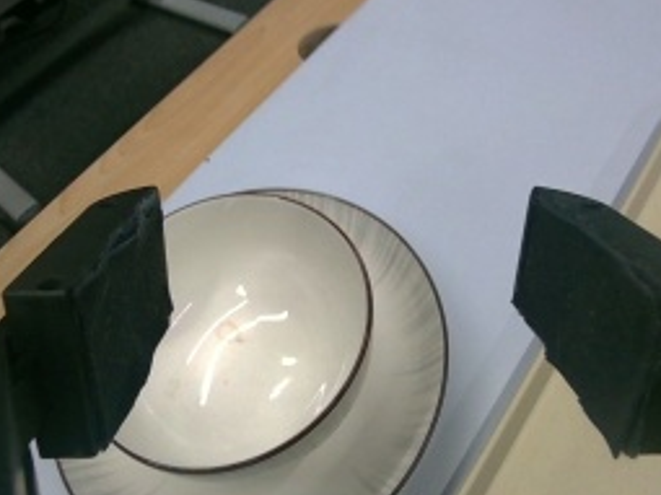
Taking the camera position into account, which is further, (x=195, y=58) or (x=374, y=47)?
(x=195, y=58)

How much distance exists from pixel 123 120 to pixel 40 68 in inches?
17.87

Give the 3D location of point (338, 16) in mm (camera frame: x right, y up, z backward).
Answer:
(6, 187, -456)

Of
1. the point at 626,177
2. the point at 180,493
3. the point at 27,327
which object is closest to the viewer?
the point at 27,327

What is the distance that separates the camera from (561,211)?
9.4cm

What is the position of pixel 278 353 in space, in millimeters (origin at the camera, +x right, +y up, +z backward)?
(-25, -50, -263)

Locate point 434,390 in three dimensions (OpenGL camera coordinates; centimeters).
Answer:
(4.1, -5.7, -22.5)

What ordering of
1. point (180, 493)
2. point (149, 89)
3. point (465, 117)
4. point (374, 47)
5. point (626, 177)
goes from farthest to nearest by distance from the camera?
1. point (149, 89)
2. point (374, 47)
3. point (465, 117)
4. point (626, 177)
5. point (180, 493)

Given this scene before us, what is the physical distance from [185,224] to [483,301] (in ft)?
0.47

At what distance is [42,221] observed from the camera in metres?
0.40

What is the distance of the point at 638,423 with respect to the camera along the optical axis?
0.08 m

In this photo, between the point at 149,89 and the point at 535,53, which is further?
the point at 149,89

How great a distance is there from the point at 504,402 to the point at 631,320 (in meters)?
0.18

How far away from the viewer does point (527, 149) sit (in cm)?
32.1

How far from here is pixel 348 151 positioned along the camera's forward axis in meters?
0.34

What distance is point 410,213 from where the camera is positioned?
1.017 ft

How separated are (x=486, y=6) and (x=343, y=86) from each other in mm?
121

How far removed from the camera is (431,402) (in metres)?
0.22

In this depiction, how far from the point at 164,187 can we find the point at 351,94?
14.2cm

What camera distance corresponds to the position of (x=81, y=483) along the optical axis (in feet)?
0.75

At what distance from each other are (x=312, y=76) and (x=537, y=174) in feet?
0.56

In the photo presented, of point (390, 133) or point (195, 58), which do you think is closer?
point (390, 133)

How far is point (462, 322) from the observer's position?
26.8 centimetres
